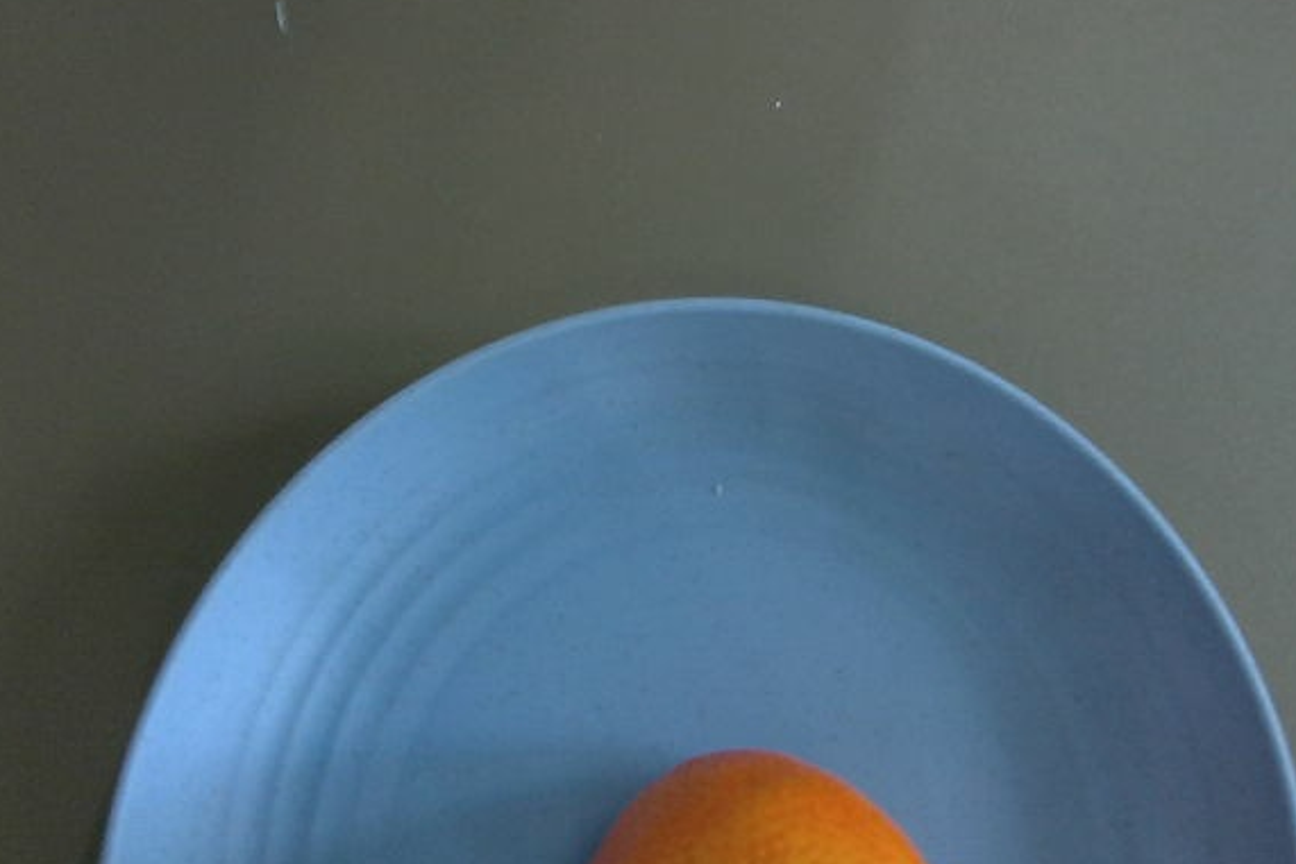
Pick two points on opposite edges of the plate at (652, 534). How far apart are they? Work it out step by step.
Real span ≈ 19.6 cm
Edges: (209, 586), (1210, 586)
Span in pixels = 1210 - 209 = 1001 px
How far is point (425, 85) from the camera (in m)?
0.262
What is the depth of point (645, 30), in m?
0.269
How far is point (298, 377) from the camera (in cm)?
24.2
